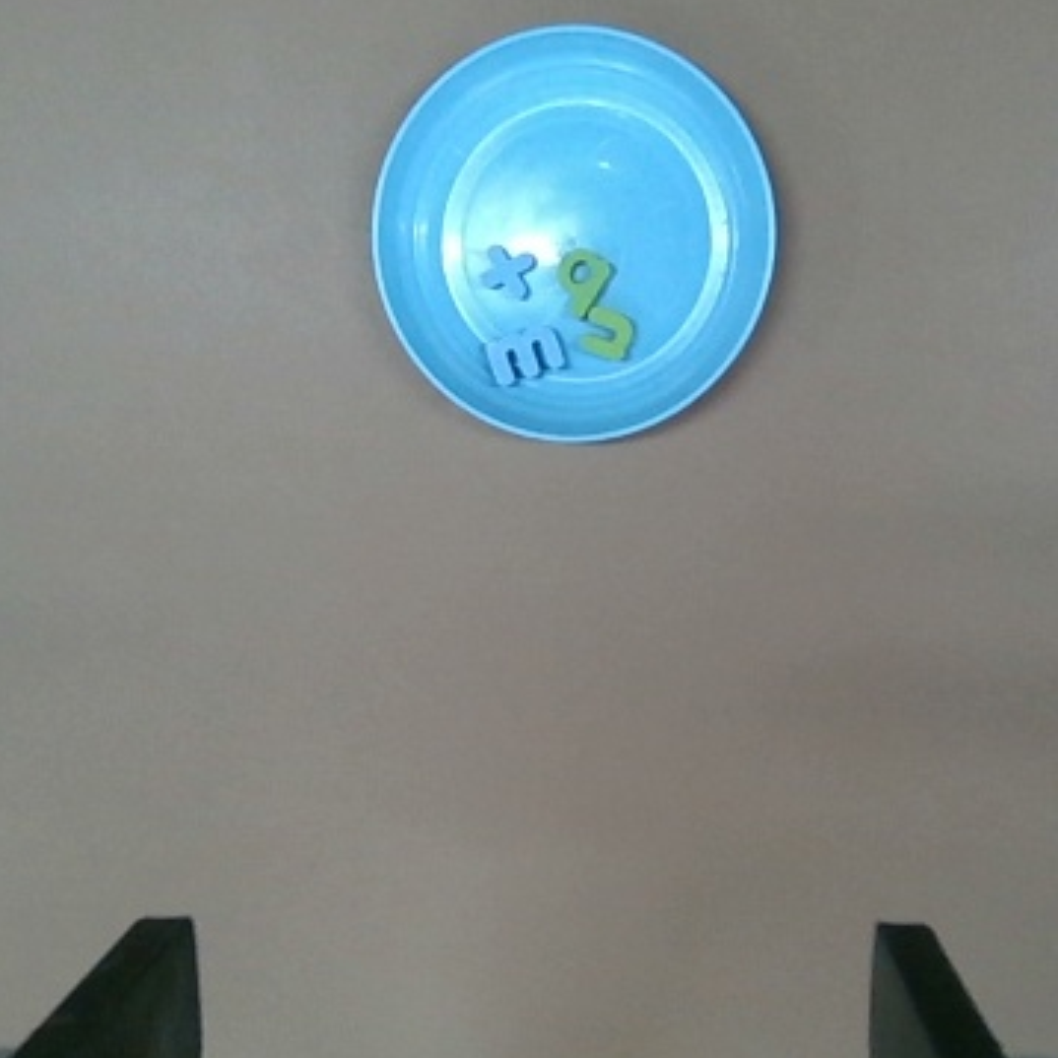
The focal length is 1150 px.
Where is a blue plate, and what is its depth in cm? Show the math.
Location: (574, 202)
Edge pixels: (430, 89), (719, 377)
Apparent size = sqrt((719 - 430)**2 + (377 - 89)**2) = 408 px
Actual size ~ 20.0 cm
Distance = focal length * actual size / apparent size = 1150 * 20.0 / 408 = 56.4 cm
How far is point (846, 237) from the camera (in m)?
0.58
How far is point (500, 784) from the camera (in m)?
0.64
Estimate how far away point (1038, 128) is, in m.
0.56
